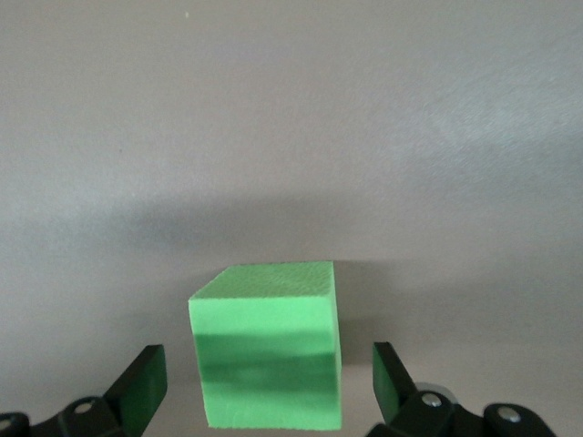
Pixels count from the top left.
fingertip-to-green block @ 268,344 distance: 1.2 inches
